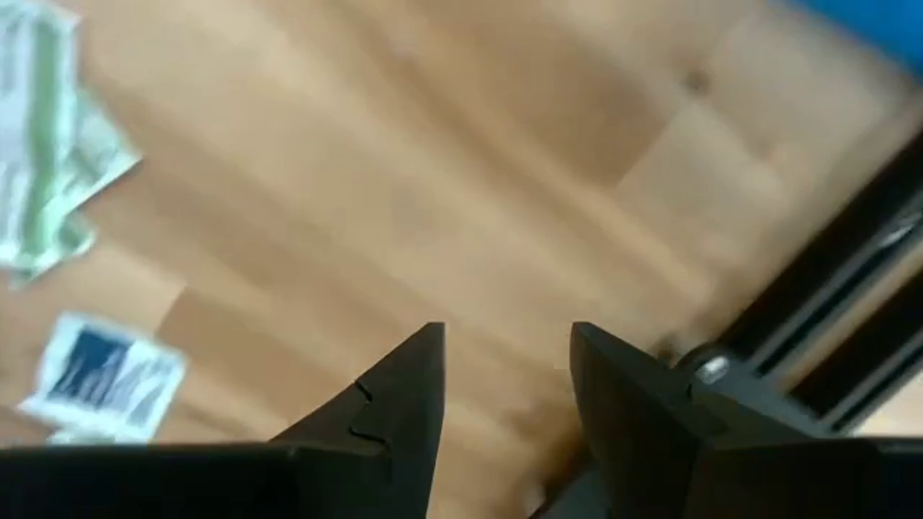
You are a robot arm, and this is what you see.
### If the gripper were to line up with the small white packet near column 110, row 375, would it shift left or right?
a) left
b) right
a) left

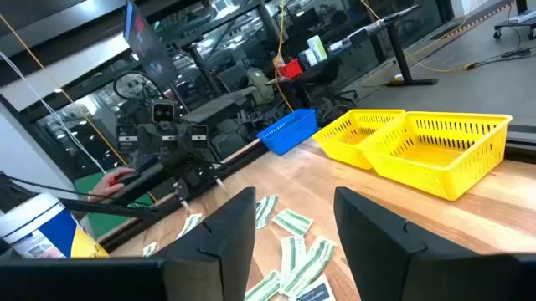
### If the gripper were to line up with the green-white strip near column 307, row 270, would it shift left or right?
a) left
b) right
b) right

